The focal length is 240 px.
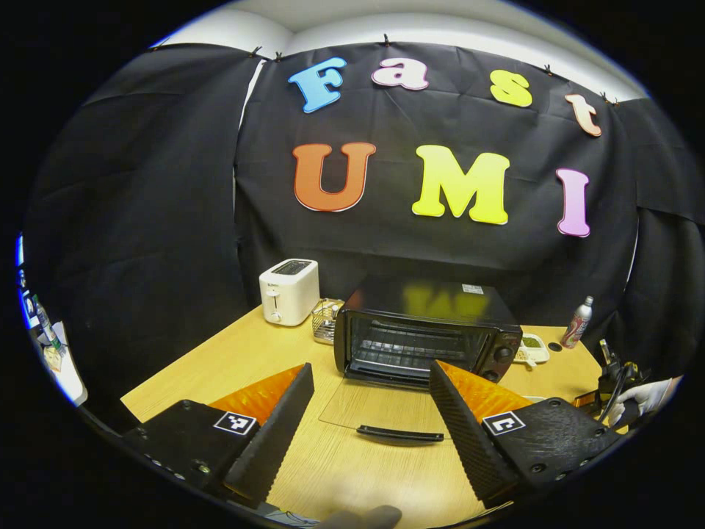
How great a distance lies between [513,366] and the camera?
15.34 inches

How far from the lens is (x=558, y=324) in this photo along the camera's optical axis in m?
0.63

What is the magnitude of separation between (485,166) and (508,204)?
163mm

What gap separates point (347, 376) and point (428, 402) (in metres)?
0.16

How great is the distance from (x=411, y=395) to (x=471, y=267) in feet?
1.63

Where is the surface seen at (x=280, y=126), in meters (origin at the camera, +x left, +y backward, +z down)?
(0.280, -0.696, -0.575)

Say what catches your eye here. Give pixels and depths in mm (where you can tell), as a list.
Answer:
- black oven (427,333)
- white toaster (288,291): 548 mm
- oven door (380,407): 337 mm

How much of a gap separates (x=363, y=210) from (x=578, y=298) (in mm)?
905

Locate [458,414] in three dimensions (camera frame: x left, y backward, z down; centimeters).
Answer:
(-4.7, -8.0, 8.0)

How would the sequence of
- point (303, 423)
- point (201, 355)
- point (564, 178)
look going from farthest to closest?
point (564, 178)
point (201, 355)
point (303, 423)

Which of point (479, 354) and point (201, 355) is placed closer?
point (479, 354)

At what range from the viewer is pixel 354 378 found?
1.287 ft

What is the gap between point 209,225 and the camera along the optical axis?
708mm

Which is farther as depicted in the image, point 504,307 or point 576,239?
point 576,239

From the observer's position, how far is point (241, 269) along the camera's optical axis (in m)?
0.87

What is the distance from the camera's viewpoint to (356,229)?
75.2 cm

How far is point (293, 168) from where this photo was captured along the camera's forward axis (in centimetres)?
73.5

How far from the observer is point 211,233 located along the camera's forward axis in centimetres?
71.9
